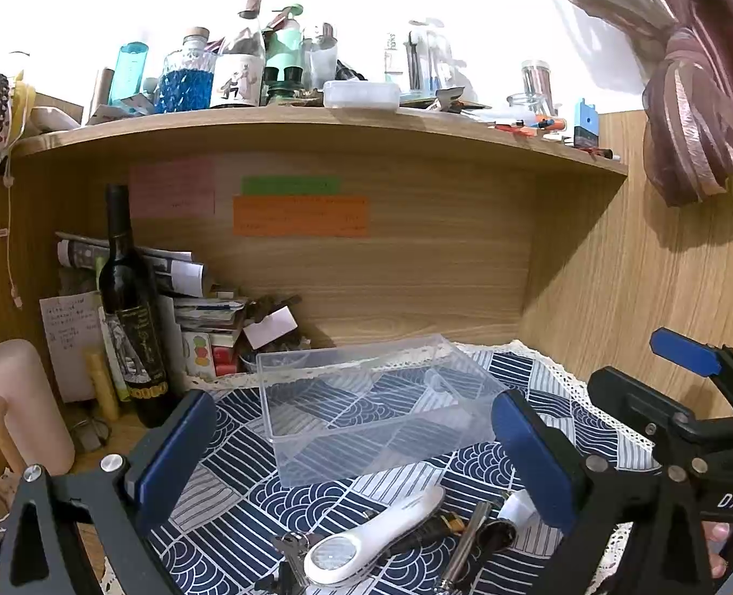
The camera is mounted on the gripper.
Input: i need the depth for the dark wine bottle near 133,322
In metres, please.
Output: Roughly 0.290 metres.
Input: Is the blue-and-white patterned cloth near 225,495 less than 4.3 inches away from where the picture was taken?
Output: Nope.
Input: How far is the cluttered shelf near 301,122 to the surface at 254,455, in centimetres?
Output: Roughly 33.0 centimetres.
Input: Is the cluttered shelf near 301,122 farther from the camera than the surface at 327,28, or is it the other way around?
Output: The surface at 327,28.
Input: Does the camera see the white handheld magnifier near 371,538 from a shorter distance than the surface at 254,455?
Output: Yep.
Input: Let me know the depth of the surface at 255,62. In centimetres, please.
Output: Roughly 25.2 centimetres.
